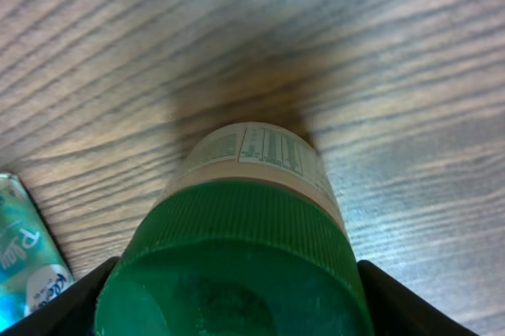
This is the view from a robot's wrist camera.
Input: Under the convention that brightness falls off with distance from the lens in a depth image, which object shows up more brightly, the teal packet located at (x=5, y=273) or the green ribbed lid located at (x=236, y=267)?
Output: the green ribbed lid
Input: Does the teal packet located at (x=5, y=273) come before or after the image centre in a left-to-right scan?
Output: before
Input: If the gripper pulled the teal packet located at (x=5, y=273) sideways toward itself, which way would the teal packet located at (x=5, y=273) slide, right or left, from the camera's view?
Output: right
